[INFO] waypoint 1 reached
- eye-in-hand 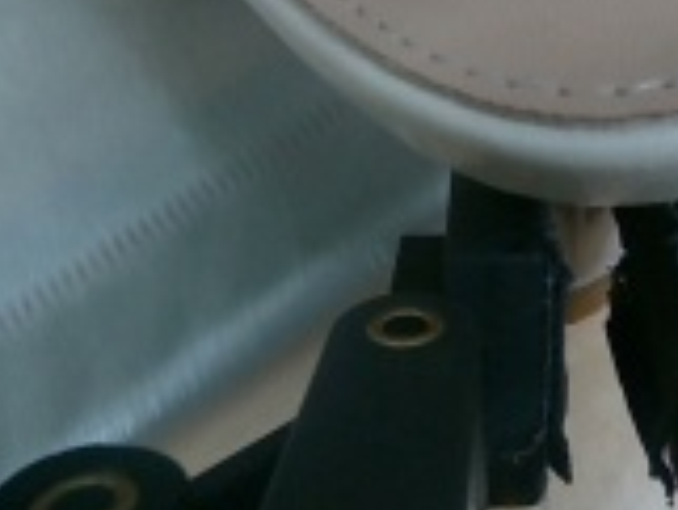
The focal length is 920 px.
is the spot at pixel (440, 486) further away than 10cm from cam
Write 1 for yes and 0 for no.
0

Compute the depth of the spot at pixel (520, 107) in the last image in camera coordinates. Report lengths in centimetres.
approx. 8.3cm

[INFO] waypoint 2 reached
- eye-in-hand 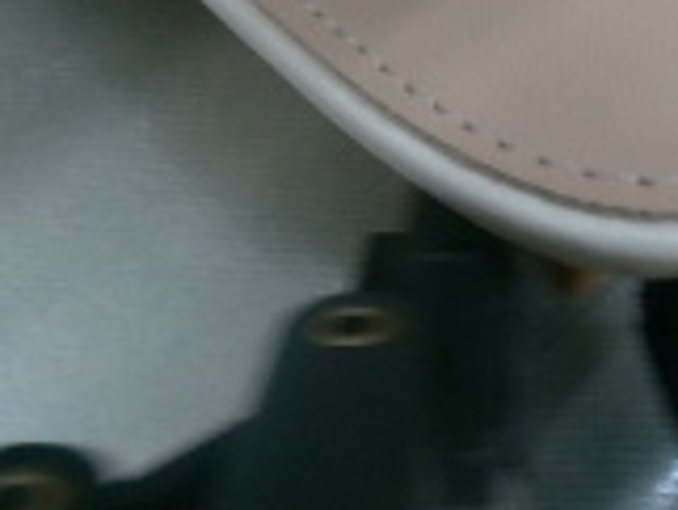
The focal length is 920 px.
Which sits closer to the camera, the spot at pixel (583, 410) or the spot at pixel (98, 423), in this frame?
the spot at pixel (583, 410)

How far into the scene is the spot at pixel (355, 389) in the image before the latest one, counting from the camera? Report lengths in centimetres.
approx. 7.1cm

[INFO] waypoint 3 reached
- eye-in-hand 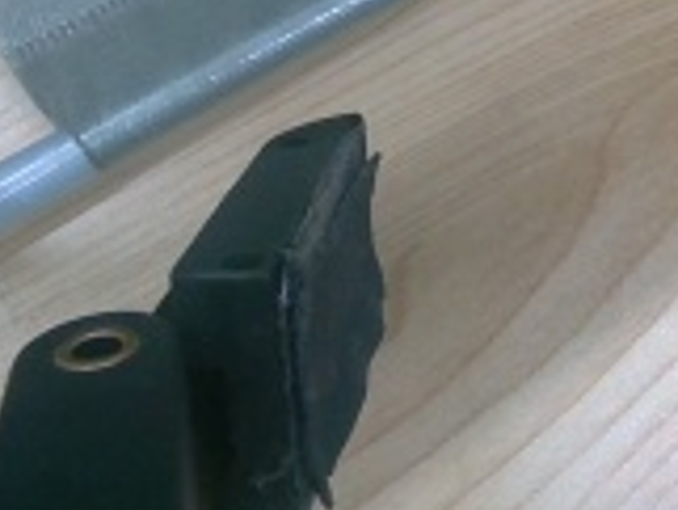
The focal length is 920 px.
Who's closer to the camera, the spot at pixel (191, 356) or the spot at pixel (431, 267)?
the spot at pixel (191, 356)

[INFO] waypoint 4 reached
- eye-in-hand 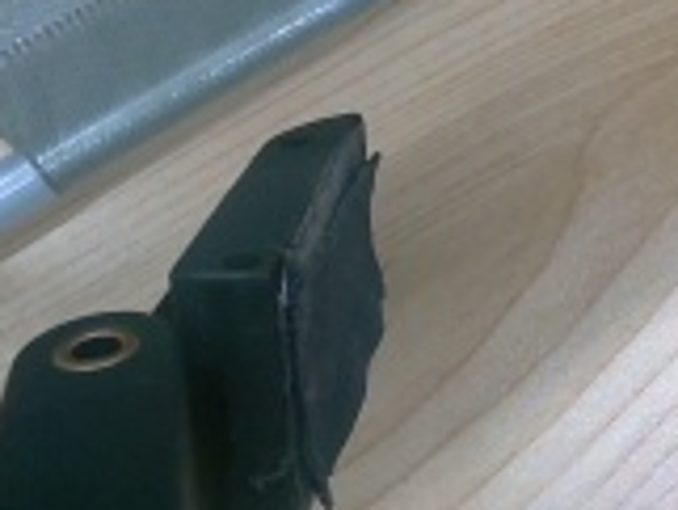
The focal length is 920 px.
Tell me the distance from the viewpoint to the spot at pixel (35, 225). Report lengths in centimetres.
approx. 19.2cm

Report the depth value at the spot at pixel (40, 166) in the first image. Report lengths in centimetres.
approx. 15.9cm

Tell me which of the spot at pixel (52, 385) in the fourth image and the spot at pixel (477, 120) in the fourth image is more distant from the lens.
the spot at pixel (477, 120) in the fourth image

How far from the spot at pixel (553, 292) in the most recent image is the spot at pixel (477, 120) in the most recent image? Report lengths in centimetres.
approx. 4.0cm

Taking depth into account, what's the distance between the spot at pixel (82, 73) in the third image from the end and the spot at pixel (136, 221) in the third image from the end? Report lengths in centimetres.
approx. 2.2cm

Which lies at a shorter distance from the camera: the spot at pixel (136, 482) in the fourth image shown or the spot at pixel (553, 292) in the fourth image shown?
the spot at pixel (136, 482) in the fourth image shown

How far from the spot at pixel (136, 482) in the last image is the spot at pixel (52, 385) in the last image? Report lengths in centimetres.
approx. 1.5cm

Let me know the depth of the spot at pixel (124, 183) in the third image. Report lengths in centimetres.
approx. 19.6cm

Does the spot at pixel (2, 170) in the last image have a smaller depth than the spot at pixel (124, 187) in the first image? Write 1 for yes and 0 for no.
0

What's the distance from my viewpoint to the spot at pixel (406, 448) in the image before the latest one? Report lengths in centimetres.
approx. 18.7cm

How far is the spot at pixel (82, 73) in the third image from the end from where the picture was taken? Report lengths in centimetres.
approx. 12.5cm

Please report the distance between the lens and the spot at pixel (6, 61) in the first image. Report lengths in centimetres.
approx. 16.4cm

